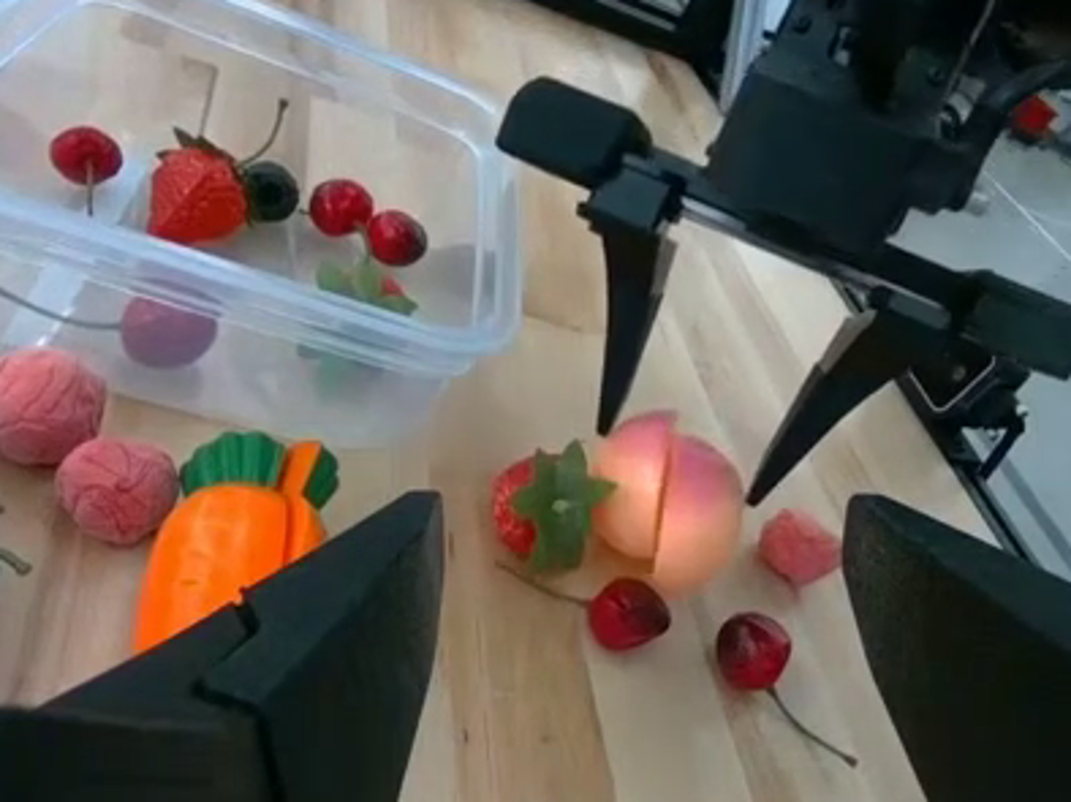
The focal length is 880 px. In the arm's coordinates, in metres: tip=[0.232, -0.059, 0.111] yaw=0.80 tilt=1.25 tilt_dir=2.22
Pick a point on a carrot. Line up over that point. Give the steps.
Carrot: pixel (221, 539)
Spot straight below the gripper: below the picture
Offset right in the picture ~ -0.050 m
Offset up in the picture ~ 0.053 m
Picture right, in the arm's axes = (cos(yaw), sin(yaw)) = (cos(0.80), sin(0.80)) = (0.697, 0.717)
Picture up, in the arm's axes = (-sin(yaw), cos(yaw)) = (-0.717, 0.697)
Move = offset right * picture right + offset up * picture up = -0.050 * (0.697, 0.717) + 0.053 * (-0.717, 0.697) = (-0.073, 0.001) m
Target = tip + move = (0.232, -0.059) + (-0.073, 0.001) = (0.159, -0.058) m
Length of the move = sqrt((-0.073)**2 + 0.001**2) = 0.073 m
Lined up before the move (within 0.02 m)? 0.073 >= 0.02, so no
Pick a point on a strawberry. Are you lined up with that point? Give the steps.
Strawberry: pixel (197, 188)
Spot straight below the gripper: below the picture
Offset right in the picture ~ -0.101 m
Offset up in the picture ~ 0.209 m
Picture right, in the arm's axes = (cos(yaw), sin(yaw)) = (cos(0.80), sin(0.80)) = (0.697, 0.717)
Picture up, in the arm's axes = (-sin(yaw), cos(yaw)) = (-0.717, 0.697)
Move = offset right * picture right + offset up * picture up = -0.101 * (0.697, 0.717) + 0.209 * (-0.717, 0.697) = (-0.220, 0.073) m
Target = tip + move = (0.232, -0.059) + (-0.220, 0.073) = (0.012, 0.014) m
Length of the move = sqrt((-0.220)**2 + 0.073**2) = 0.232 m
Lined up (within 0.02 m)? 0.232 >= 0.02, so no
